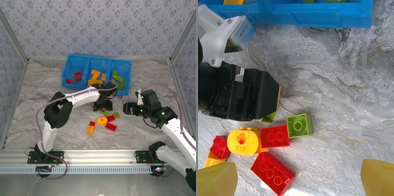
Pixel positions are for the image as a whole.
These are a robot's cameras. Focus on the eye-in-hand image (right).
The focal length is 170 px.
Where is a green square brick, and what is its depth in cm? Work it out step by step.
Position in the image: (298, 125)
Endpoints: (287, 127), (311, 123)
Span in pixels = √((311 − 287)² + (127 − 123)²) = 24 px
True span ≈ 3.6 cm
Distance from the camera = focal length × true span ÷ span in pixels = 170 × 3.6 ÷ 24 = 25.5 cm
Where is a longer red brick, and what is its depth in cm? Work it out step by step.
Position in the image: (272, 172)
Endpoints: (255, 159), (288, 186)
Span in pixels = √((288 − 255)² + (186 − 159)²) = 43 px
True span ≈ 6.6 cm
Distance from the camera = focal length × true span ÷ span in pixels = 170 × 6.6 ÷ 43 = 26.1 cm
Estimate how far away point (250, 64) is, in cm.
32.7
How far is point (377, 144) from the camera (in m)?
0.22
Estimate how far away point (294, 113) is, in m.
0.28
